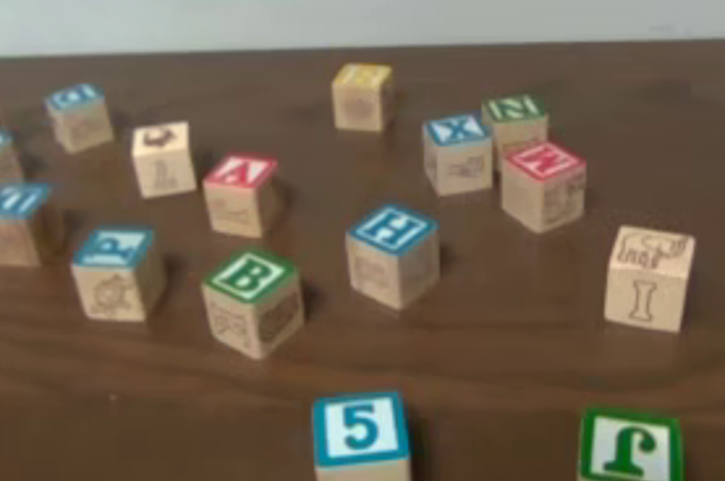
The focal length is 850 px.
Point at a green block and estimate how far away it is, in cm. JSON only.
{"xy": [632, 440], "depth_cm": 26.4}
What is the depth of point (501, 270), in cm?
39.2
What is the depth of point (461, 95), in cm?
54.7
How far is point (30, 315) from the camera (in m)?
0.393
